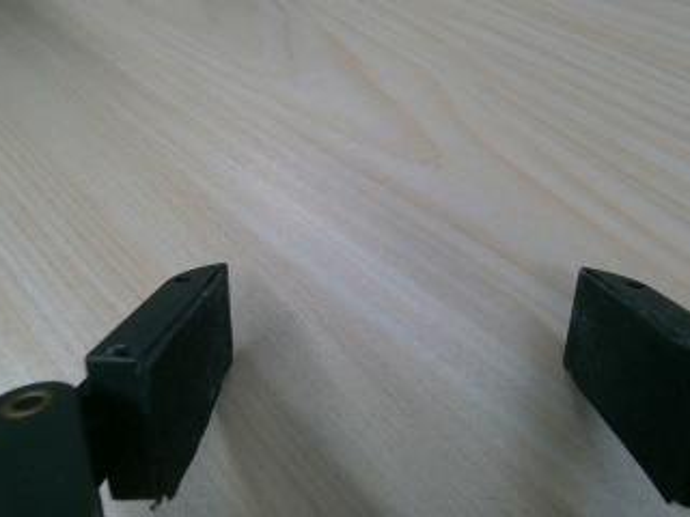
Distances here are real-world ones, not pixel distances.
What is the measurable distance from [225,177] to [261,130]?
20 mm

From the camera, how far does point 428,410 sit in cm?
9.9

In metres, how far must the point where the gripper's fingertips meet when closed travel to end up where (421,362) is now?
0.020

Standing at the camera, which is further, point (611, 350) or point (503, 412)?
point (503, 412)

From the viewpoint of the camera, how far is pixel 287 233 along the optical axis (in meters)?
0.121

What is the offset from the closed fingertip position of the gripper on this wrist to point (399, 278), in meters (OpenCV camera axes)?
(0.003, -0.001, 0.003)

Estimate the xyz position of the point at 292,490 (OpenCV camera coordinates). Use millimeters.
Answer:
(-10, 46, 92)

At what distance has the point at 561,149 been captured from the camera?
0.441 feet

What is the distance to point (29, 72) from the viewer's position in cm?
15.4

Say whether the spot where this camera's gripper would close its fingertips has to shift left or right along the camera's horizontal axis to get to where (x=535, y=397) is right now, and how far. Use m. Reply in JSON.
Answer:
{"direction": "right", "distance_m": 0.031}

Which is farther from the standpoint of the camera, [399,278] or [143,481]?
[399,278]

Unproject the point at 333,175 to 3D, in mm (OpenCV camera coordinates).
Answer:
(-3, -23, 131)

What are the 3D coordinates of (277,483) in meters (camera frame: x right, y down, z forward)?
(-0.013, 0.045, 0.093)

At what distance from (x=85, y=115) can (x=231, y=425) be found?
4.18 inches

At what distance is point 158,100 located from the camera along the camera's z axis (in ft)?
0.478

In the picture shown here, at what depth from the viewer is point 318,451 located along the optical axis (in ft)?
0.314

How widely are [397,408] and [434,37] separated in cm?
12.4

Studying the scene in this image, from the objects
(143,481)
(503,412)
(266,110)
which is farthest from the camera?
(266,110)

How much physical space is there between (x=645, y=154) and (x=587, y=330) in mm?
79

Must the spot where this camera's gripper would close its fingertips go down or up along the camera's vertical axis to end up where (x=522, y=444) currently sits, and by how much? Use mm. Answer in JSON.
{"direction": "down", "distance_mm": 32}

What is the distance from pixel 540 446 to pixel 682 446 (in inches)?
1.49

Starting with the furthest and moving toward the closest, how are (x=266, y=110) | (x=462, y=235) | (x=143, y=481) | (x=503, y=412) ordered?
(x=266, y=110) > (x=462, y=235) > (x=503, y=412) > (x=143, y=481)

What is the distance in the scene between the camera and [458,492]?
92 millimetres

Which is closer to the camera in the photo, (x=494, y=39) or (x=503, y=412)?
(x=503, y=412)

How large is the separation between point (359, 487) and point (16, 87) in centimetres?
15.8

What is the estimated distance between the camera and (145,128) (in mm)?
140

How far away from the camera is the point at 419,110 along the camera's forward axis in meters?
0.142
